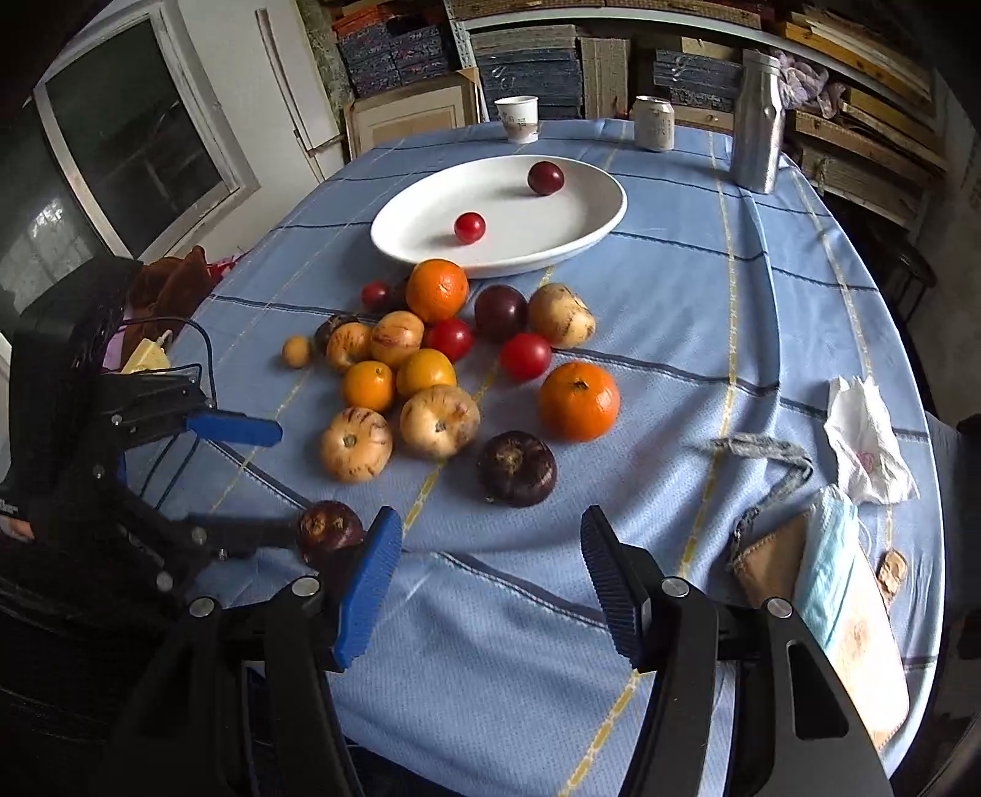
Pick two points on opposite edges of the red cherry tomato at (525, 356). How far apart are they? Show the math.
Actual size ≈ 3.1 cm
Edges: (508, 372), (545, 339)
Apparent size = sqrt((545 - 508)^2 + (372 - 339)^2) = 50 px
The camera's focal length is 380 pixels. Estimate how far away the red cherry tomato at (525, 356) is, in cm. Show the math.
Depth = focal length * actual size / apparent size = 380 * 3.1 / 50 = 23.6 cm
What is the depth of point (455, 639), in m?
0.16
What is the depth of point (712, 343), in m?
0.23
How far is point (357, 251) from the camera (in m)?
0.40
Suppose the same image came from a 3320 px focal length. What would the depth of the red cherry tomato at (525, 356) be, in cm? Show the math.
Depth = focal length * actual size / apparent size = 3320 * 3.1 / 50 = 205.8 cm
